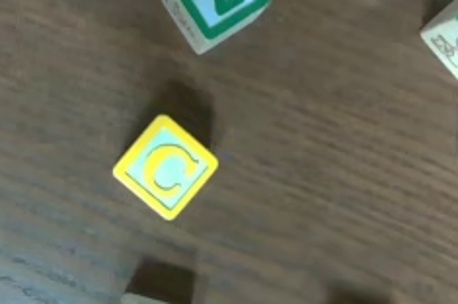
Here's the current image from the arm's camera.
I need the width of the yellow cube at (168, 164). I need it in cm. Answer in JSON. -> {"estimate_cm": 3.0}
